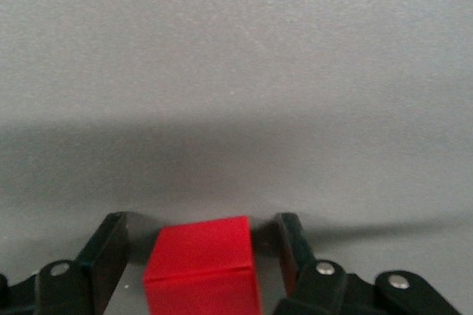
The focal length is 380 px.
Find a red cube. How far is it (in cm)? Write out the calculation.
Location: (199, 272)
Opposite edges: (144, 291), (257, 275)
Size in the image = √((257 - 144)² + (291 - 275)²) = 114 px
Actual size ≈ 3.4 cm
Depth = focal length · actual size / size in the image = 380 · 3.4 / 114 = 11.3 cm
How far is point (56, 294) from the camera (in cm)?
10.0
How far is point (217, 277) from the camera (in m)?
0.114
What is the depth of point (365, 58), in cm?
14.0
